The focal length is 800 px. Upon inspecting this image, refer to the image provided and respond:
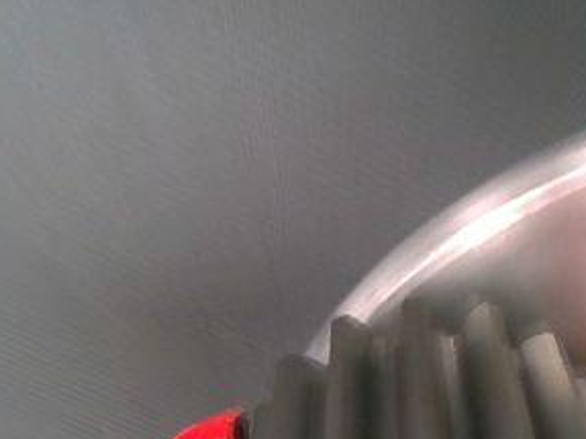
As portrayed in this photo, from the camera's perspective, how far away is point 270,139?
0.300ft

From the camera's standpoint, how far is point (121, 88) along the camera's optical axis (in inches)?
3.56

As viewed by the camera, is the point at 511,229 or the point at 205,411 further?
the point at 205,411

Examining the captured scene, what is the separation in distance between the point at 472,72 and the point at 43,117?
4.8 centimetres

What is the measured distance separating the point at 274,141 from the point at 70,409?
0.051 m

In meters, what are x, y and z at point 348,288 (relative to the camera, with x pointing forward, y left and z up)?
(0.099, -0.007, -0.009)

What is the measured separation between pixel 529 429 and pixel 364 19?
0.147ft

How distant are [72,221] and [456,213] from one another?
0.152 feet

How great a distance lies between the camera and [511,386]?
0.078 metres

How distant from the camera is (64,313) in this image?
0.106 m

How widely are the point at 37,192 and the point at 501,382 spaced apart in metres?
0.058

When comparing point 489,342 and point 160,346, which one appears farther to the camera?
point 160,346

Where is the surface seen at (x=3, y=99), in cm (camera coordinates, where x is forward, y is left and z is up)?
(9.2, 3.2, 1.3)

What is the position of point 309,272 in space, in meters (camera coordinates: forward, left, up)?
(0.099, -0.002, -0.007)

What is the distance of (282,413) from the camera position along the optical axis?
3.27 inches

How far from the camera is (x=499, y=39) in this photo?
83 mm

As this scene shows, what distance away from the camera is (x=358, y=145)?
0.297 ft

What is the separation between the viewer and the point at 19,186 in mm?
97

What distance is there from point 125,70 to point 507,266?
0.049 meters

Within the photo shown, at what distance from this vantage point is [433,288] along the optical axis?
96mm
